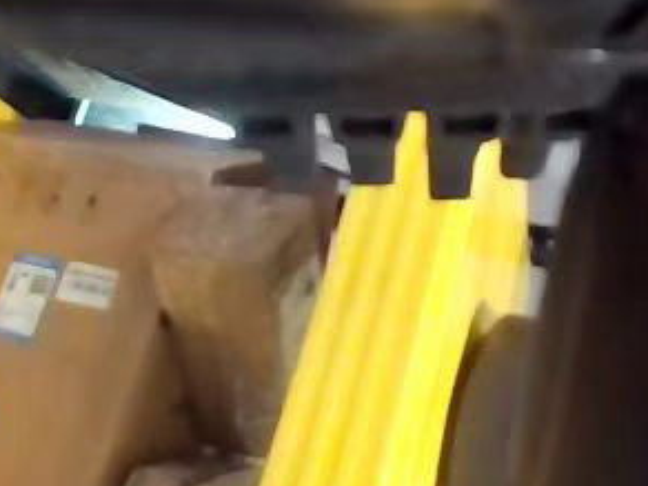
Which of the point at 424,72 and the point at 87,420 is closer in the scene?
the point at 424,72

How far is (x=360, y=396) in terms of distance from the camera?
249 mm

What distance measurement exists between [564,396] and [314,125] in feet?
0.20

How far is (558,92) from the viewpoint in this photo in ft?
0.20

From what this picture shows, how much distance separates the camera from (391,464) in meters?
0.24

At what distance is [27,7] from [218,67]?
15 mm

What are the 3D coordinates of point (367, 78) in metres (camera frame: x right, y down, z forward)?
(0.004, -0.015, 0.062)

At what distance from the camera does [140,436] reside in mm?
465

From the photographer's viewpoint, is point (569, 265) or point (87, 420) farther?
point (87, 420)

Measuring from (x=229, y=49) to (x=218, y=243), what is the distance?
1.301 feet

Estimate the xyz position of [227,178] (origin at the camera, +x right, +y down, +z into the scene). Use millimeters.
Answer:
(-71, -46, 510)

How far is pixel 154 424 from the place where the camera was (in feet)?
1.55

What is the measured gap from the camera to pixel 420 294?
256mm

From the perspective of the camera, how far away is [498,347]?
13.62 inches

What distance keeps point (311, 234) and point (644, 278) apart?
1.359 ft

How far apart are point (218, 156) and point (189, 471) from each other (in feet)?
0.77

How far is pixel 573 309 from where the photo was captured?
0.06 meters

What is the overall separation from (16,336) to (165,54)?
1.642 ft

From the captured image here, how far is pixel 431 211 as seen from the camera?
0.875ft

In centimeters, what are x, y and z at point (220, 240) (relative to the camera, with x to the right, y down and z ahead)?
(-6.7, 0.0, 44.8)
